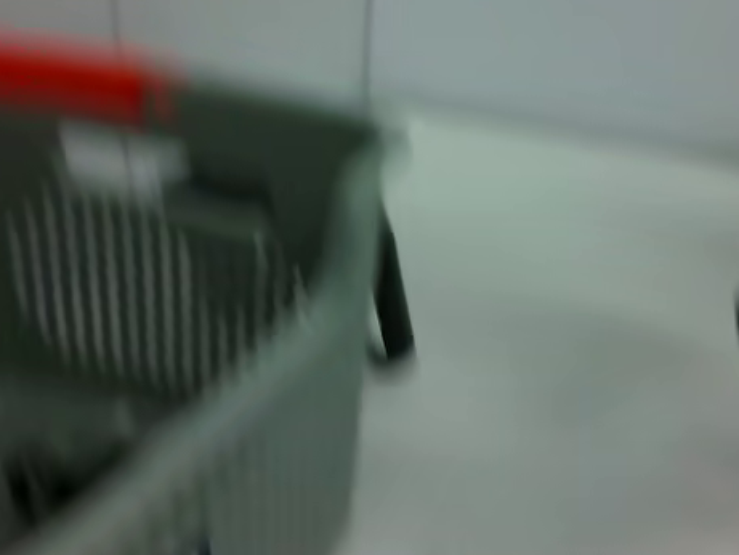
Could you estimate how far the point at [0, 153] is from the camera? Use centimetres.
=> 44.5cm
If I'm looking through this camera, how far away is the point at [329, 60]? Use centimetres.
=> 85.9cm
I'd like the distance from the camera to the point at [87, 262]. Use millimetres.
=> 462mm
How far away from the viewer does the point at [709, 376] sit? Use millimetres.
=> 538mm
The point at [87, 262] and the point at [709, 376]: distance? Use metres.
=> 0.333m
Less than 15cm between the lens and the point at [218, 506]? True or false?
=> false
